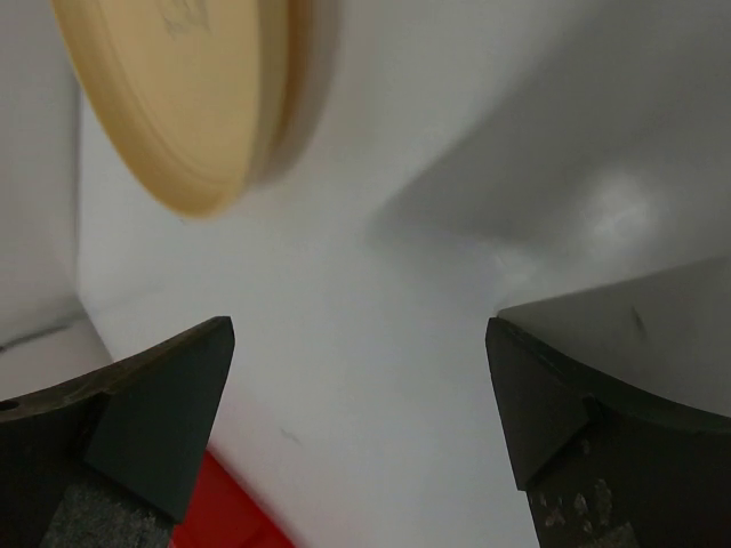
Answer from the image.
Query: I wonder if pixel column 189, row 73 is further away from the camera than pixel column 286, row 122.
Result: yes
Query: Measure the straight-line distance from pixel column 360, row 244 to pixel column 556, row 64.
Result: 0.097 metres
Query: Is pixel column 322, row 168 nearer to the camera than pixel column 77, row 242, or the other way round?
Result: pixel column 322, row 168
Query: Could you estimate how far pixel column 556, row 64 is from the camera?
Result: 0.106 metres
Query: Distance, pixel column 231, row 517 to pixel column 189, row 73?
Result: 0.396 metres
